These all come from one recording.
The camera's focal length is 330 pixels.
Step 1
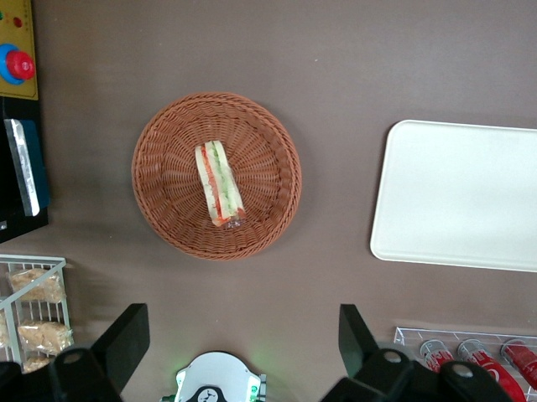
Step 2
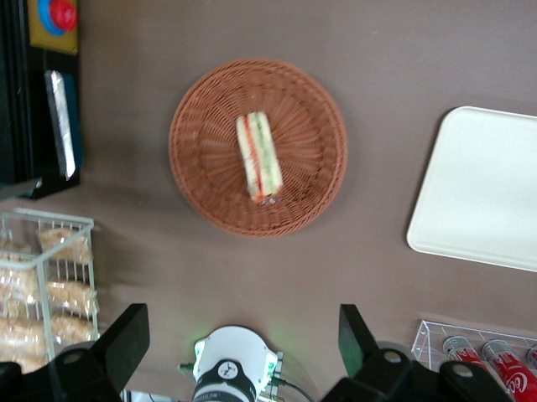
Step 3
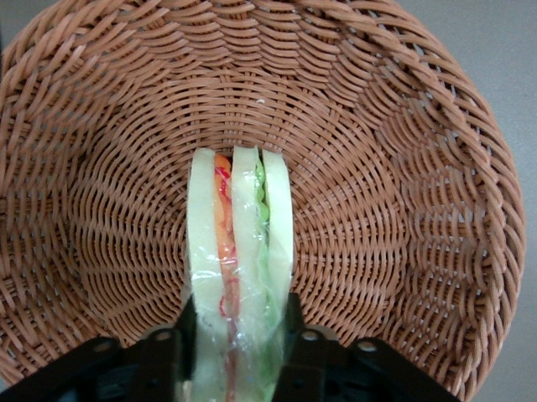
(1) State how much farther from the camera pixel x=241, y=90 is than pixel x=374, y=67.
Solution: 1.4 inches
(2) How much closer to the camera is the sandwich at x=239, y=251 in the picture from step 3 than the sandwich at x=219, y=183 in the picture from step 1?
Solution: 15.0 inches
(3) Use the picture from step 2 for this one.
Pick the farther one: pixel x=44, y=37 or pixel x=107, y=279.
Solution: pixel x=107, y=279
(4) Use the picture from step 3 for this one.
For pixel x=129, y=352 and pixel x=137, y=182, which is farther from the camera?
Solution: pixel x=137, y=182
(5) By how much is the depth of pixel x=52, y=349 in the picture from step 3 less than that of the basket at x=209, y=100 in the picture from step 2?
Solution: 13.3 inches
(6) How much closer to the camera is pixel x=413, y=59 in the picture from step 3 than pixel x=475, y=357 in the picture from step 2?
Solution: 19.5 inches
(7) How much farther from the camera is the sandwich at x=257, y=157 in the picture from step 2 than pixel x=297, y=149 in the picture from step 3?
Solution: 12.1 inches
